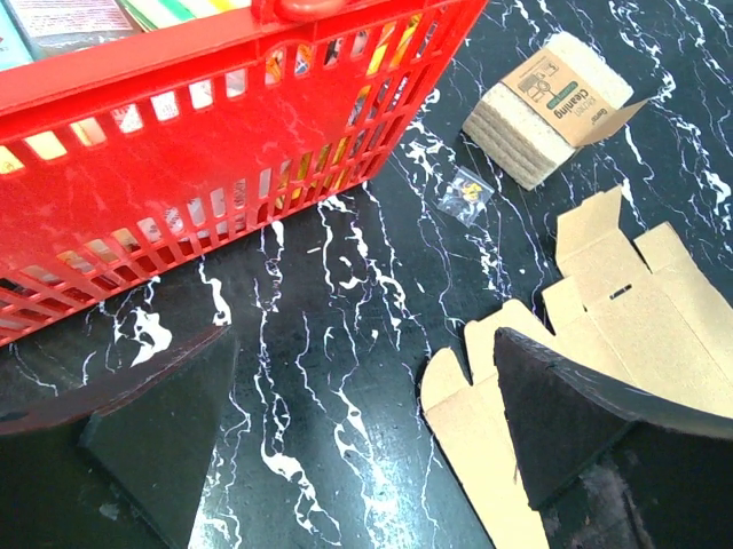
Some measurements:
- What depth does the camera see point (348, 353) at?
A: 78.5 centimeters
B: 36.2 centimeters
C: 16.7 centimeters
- B
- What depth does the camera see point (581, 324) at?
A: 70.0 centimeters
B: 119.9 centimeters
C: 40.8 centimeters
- C
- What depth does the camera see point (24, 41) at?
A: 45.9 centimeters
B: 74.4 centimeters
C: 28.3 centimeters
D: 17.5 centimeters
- C
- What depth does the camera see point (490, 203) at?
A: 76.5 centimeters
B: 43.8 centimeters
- B
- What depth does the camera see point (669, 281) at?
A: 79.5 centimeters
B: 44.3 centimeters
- B
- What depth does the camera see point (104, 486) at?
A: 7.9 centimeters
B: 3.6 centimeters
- A
